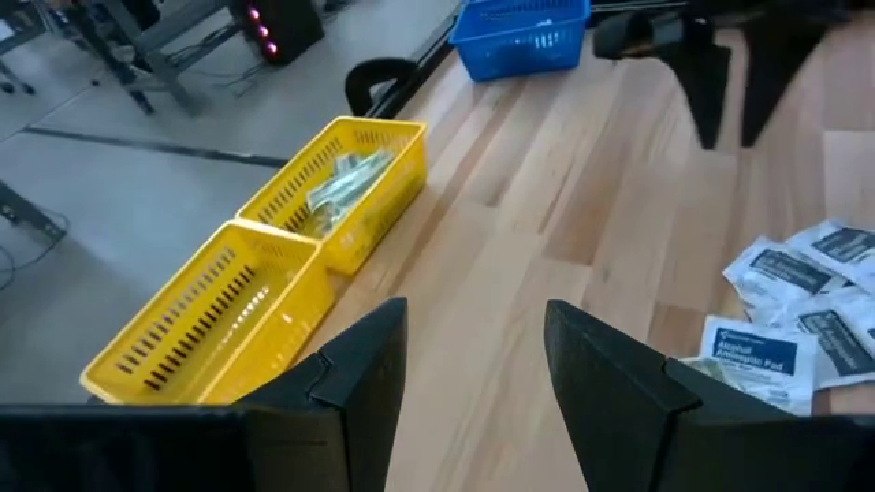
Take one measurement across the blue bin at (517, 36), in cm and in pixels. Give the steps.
Actual size ~ 14.9 cm
Edges: (450, 40), (581, 40)
Size in pixels = 581 - 450 = 131 px
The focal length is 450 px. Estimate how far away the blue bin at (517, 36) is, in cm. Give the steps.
Depth = focal length * actual size / size in pixels = 450 * 14.9 / 131 = 51.2 cm
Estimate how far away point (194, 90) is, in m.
3.386
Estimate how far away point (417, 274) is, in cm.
35.9
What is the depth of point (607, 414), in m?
0.076
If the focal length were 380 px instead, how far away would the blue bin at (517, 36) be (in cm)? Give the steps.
Depth = focal length * actual size / size in pixels = 380 * 14.9 / 131 = 43.2 cm
